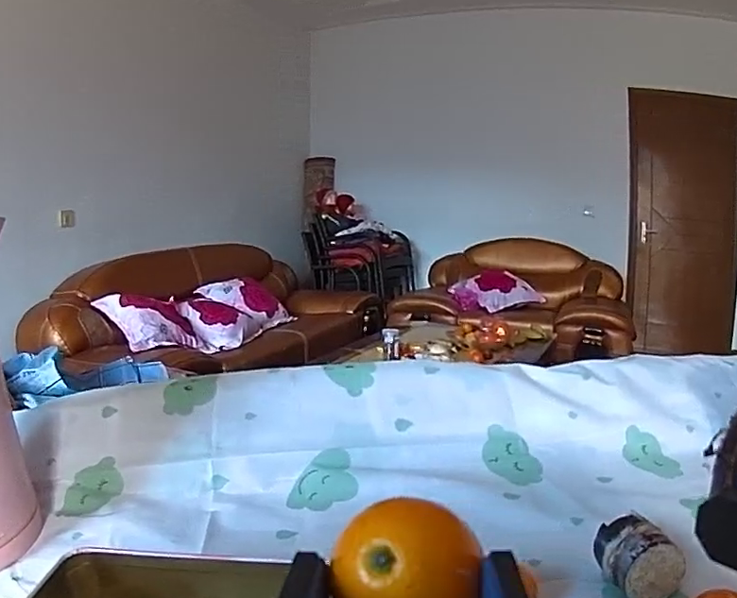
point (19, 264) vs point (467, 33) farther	Point (467, 33)
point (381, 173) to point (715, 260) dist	2.69 meters
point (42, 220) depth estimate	2.54 meters
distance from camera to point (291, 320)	3.29 meters
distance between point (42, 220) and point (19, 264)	0.26 meters
